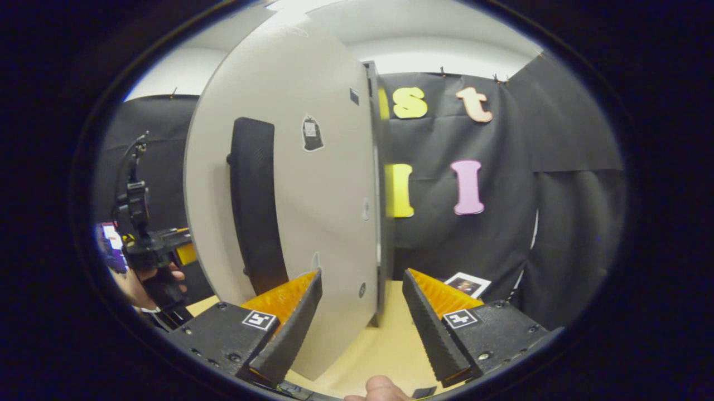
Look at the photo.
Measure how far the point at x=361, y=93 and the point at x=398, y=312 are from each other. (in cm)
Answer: 74.3 cm
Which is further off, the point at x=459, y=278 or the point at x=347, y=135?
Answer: The point at x=459, y=278
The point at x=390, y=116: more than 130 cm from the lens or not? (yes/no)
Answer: No
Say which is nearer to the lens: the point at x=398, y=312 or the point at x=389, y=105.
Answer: The point at x=398, y=312
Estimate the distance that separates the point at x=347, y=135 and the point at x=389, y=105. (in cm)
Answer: 78.6 cm
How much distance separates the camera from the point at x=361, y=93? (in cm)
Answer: 31.0 cm
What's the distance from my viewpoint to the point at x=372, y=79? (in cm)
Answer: 34.6 cm
